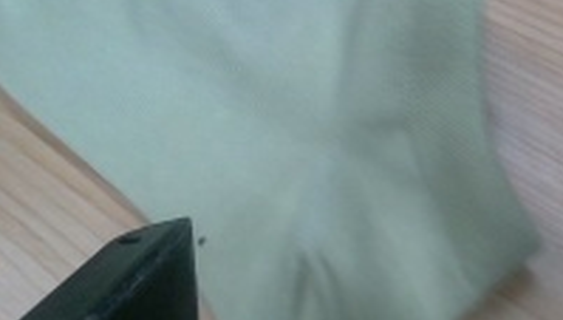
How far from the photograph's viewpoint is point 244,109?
0.534 ft

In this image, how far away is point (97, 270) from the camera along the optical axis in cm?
8.0

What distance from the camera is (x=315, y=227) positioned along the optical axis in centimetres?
14.0

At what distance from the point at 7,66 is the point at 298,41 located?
0.09 meters

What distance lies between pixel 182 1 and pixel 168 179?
5.1 centimetres

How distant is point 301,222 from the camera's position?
0.464 ft

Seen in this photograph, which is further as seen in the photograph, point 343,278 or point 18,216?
point 18,216

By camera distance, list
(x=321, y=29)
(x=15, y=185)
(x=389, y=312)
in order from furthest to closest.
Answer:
1. (x=15, y=185)
2. (x=321, y=29)
3. (x=389, y=312)

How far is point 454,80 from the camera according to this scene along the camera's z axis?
13.4 cm

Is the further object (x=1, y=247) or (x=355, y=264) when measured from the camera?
(x=1, y=247)

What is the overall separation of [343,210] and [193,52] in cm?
6.5

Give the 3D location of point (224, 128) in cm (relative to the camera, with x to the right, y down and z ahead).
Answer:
(-1.4, -0.8, 16.4)

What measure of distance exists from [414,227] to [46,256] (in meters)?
0.10

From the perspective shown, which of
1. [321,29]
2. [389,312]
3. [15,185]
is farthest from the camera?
[15,185]

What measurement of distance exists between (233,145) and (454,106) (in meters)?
0.06

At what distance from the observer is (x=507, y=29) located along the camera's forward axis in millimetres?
162

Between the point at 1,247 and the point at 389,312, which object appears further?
the point at 1,247

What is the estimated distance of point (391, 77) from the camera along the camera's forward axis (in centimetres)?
13.9

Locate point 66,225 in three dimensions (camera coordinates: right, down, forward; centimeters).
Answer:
(-5.5, 1.7, 16.9)

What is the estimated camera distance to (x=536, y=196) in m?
0.14

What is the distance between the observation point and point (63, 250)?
16.5 cm

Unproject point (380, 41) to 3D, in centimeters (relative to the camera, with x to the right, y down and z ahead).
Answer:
(2.3, -2.7, 14.0)
